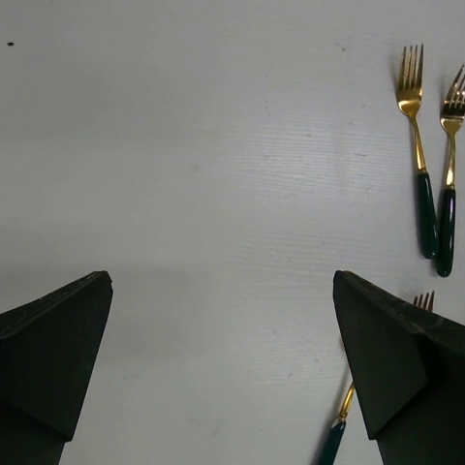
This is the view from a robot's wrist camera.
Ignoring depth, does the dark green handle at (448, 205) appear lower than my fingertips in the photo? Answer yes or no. No.
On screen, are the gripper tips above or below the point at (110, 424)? Above.
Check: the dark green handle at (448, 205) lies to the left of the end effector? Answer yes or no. No
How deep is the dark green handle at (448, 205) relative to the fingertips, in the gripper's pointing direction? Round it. About 16 cm.
